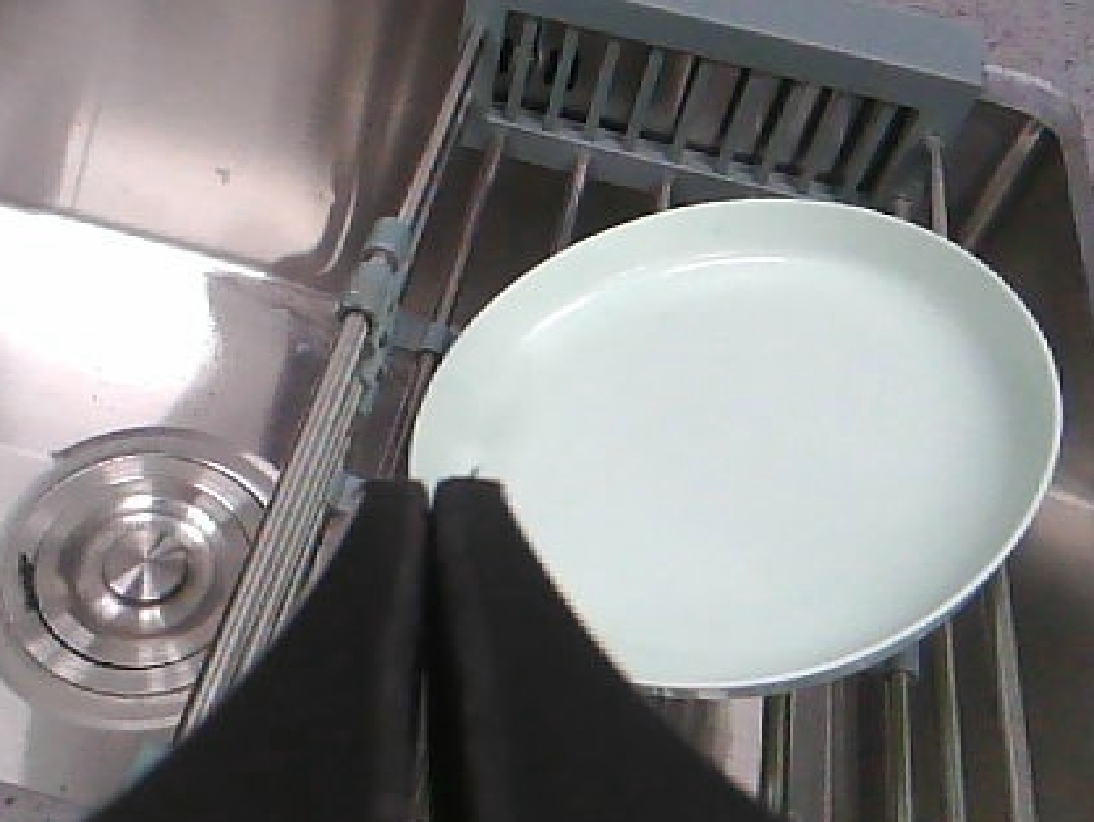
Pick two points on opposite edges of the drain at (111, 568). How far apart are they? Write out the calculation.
Physical span ≈ 12.6 cm
Endpoints: (54, 709), (168, 431)
Span in the image = √((168 - 54)² + (709 - 431)²) = 300 px
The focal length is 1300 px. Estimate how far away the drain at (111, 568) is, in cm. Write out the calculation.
Depth = focal length · physical span / span in the image = 1300 · 12.6 / 300 = 54.6 cm
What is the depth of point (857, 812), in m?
0.377
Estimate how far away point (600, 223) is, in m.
0.546
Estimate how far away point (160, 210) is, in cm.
63.2
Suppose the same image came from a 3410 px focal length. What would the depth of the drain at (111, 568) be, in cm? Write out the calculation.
Depth = focal length · physical span / span in the image = 3410 · 12.6 / 300 = 143.2 cm
